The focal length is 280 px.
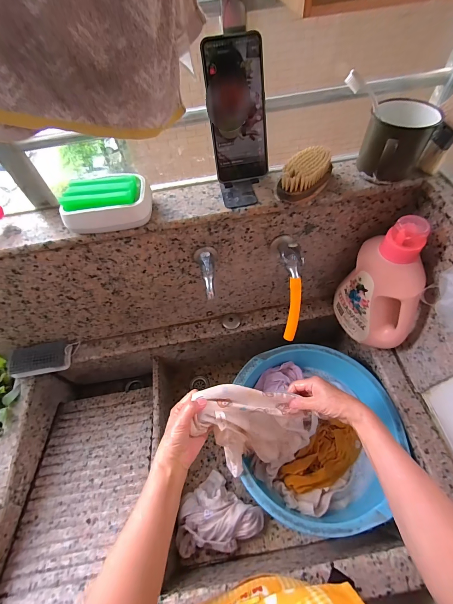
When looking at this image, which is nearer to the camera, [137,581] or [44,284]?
[137,581]

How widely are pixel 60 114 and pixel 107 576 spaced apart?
1.729 ft

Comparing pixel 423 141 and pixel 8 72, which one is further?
pixel 423 141

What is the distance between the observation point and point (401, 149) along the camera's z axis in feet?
1.40

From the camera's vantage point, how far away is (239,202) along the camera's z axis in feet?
1.50

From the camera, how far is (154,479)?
38.9 cm

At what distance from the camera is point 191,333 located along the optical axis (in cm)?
70.1

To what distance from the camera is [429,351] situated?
0.53 metres

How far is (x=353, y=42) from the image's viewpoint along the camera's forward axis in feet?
2.02

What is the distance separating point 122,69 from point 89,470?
73.9 centimetres

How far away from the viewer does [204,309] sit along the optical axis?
2.243 ft

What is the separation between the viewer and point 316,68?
0.68m

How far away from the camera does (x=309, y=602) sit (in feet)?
0.77

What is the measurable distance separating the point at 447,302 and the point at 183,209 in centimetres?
41.0

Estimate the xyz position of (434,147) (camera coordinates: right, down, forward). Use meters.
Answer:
(0.336, -0.250, 0.445)

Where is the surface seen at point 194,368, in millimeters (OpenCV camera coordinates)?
(-102, 211, 878)

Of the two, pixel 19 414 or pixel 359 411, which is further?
pixel 19 414

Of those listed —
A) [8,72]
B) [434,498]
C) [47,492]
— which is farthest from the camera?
[47,492]

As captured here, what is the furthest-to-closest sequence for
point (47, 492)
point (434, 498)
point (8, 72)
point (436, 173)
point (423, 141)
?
1. point (47, 492)
2. point (436, 173)
3. point (423, 141)
4. point (434, 498)
5. point (8, 72)

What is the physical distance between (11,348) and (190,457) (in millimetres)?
551

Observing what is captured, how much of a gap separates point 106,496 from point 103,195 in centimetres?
59.9

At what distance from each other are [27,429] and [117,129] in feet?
2.14

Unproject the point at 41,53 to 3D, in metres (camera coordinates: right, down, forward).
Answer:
(-0.191, -0.257, 0.285)
